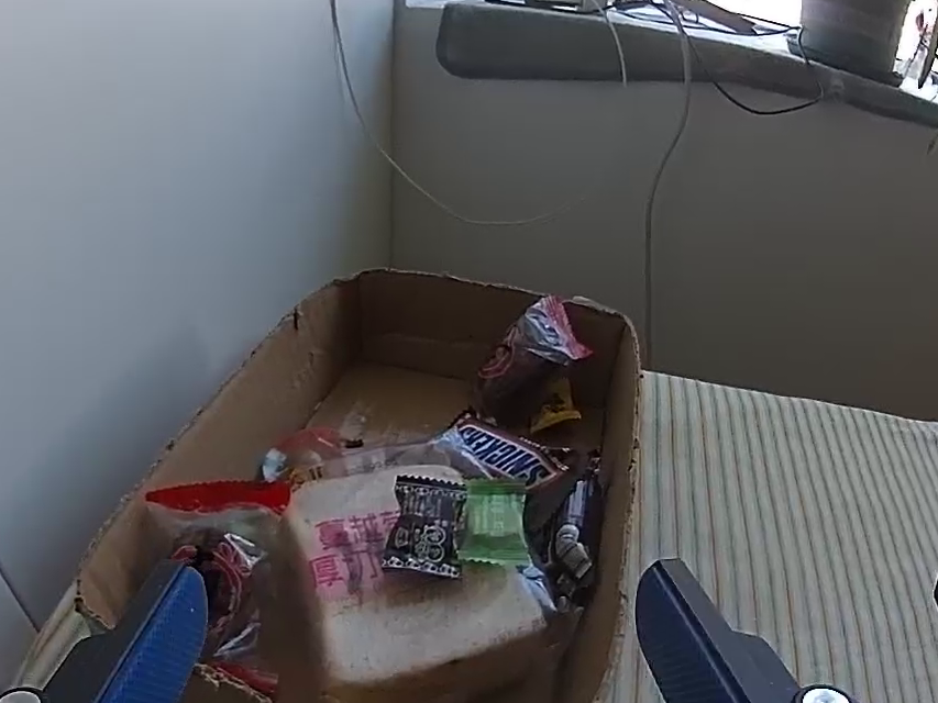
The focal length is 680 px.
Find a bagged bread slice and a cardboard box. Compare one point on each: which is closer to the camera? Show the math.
Bagged bread slice: at (400, 647), depth ≈ 21.0 cm
Cardboard box: at (382, 349), depth ≈ 40.4 cm
Comparison: 21.0 < 40.4
Answer: bagged bread slice
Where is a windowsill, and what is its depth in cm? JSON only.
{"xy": [486, 37], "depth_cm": 62.6}
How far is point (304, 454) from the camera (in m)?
0.32
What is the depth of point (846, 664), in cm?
23.7
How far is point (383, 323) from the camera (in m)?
0.40
